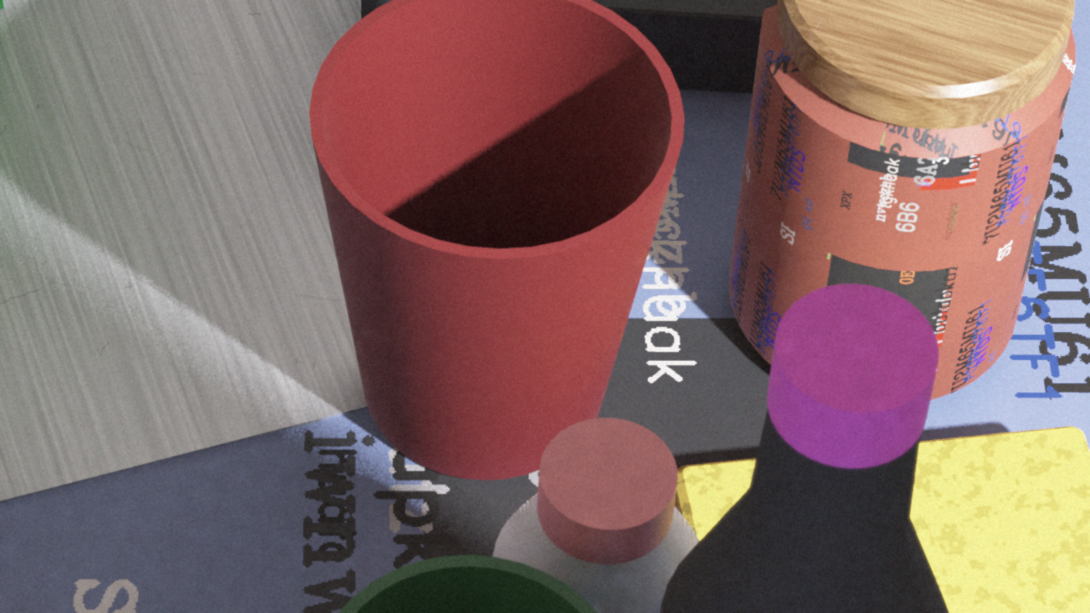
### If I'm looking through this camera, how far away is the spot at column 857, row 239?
895 millimeters.

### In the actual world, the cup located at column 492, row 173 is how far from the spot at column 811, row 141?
96 millimeters.

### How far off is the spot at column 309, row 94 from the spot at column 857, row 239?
187 millimeters.

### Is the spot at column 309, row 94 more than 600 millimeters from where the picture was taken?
Yes.

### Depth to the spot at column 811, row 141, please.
879 millimeters.

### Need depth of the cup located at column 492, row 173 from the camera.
934 millimeters.

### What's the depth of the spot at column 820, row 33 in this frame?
864 millimeters.

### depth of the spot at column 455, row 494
927 millimeters.

